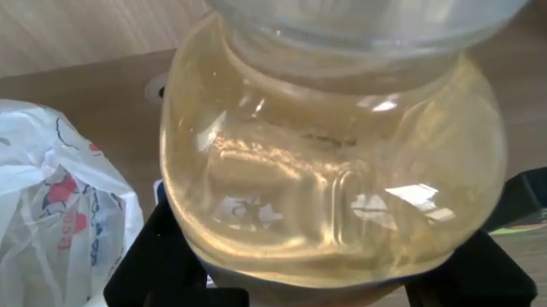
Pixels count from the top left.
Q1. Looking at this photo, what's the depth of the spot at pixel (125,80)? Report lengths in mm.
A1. about 506 mm

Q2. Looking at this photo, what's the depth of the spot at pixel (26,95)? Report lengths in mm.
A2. about 528 mm

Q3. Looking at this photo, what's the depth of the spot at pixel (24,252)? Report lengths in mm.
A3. about 371 mm

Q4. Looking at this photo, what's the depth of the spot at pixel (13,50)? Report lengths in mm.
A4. about 491 mm

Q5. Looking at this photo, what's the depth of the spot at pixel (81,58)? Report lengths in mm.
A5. about 517 mm

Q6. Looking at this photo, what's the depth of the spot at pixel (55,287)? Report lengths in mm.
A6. about 347 mm

